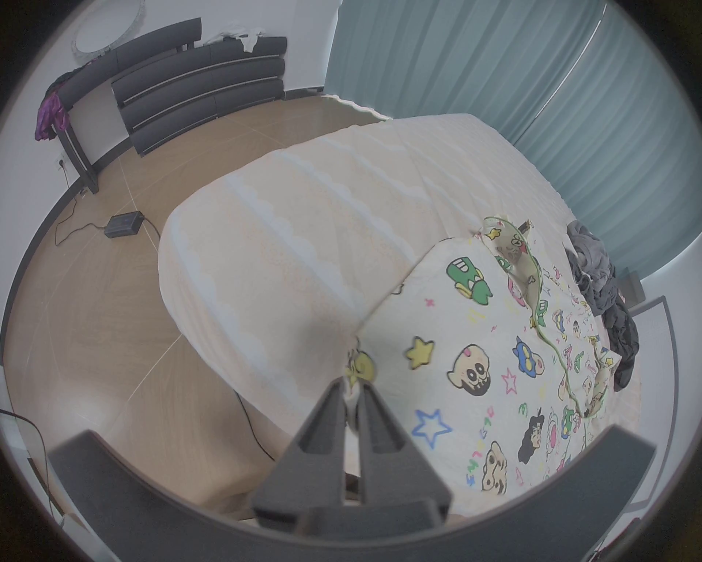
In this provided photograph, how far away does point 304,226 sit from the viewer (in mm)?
160

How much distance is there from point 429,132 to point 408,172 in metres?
0.267

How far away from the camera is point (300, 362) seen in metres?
0.120

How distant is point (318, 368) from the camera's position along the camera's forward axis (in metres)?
0.119

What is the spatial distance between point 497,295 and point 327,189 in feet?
0.665

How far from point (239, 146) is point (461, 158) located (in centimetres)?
109.5

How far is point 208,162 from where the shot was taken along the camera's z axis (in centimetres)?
72.4

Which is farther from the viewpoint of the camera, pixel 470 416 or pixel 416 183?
pixel 416 183

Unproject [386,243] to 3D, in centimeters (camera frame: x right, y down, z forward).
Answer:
(3.3, -3.5, 17.1)

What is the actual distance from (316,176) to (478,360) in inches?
9.36

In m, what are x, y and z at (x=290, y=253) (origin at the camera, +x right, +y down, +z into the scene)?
(-0.048, -0.022, 0.146)

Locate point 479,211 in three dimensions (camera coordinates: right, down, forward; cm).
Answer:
(20.5, -11.0, 25.3)

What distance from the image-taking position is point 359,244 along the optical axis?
0.164 m

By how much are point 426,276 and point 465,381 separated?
8.7 centimetres

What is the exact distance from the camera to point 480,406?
0.112 m

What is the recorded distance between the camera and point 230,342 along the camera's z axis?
0.406 ft

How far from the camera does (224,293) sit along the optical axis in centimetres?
12.8

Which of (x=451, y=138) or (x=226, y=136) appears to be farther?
(x=226, y=136)

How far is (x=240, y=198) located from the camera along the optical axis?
6.39 inches

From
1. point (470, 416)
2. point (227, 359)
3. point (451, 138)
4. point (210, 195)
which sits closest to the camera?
point (470, 416)

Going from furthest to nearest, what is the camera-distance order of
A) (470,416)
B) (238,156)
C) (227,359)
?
(238,156), (227,359), (470,416)

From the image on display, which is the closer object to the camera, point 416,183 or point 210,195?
point 210,195

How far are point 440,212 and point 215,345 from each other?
28.3 cm
